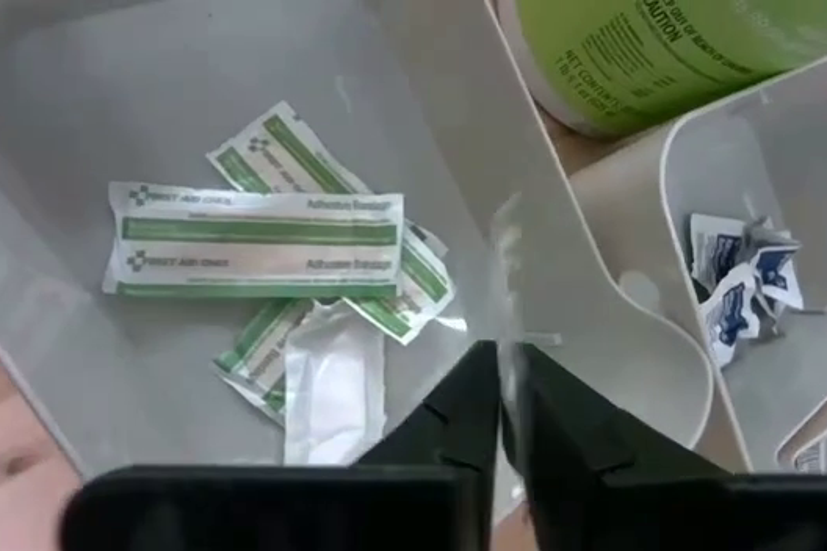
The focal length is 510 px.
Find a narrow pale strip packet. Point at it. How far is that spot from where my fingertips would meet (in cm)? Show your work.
Where the fingertips would meet: at (509, 374), depth ≈ 11.0 cm
Narrow pale strip packet: at (210, 243), depth ≈ 15.8 cm
Ahead = object depth - fingertip depth = 15.8 - 11.0 = 4.8 cm
Right of the fingertips ≈ -8.9 cm
Down from the fingertips ≈ -3.2 cm
Straight-line distance = √(ahead² + right² + down²) = √(4.8² + (-8.9)² + (-3.2)²) = 10.6 cm
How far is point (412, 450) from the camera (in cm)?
6.3
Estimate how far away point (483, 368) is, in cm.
9.1
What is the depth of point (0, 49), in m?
0.131
